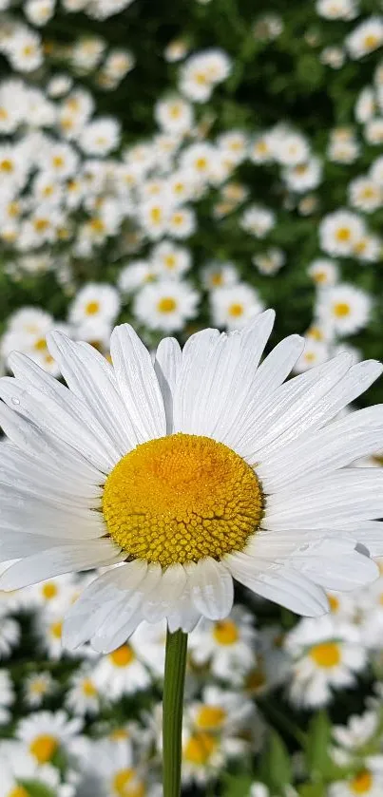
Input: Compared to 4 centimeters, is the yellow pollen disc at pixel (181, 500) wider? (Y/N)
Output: N
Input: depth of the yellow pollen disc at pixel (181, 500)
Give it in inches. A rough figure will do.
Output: The yellow pollen disc at pixel (181, 500) sits about 6 inches away.
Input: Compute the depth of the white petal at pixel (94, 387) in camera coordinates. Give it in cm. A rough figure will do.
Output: The camera is 17 centimeters from the white petal at pixel (94, 387).
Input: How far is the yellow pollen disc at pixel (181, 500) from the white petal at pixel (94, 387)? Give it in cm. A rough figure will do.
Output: Roughly 3 centimeters in a straight line.
